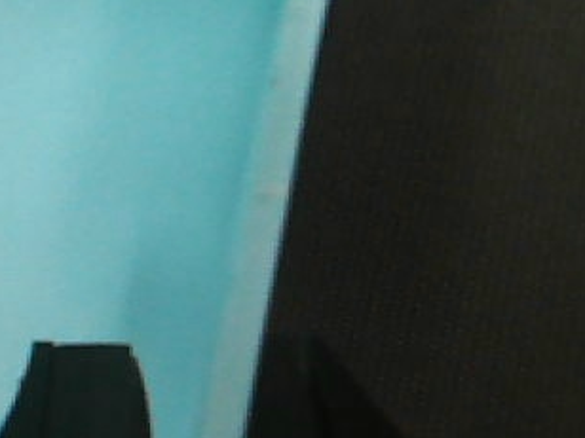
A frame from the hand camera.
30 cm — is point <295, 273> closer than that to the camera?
yes
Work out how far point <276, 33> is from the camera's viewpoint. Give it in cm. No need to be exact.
21
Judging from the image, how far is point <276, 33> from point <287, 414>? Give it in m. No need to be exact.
0.13
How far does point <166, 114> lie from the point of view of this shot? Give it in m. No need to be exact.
0.20
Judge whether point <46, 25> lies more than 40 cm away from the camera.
no
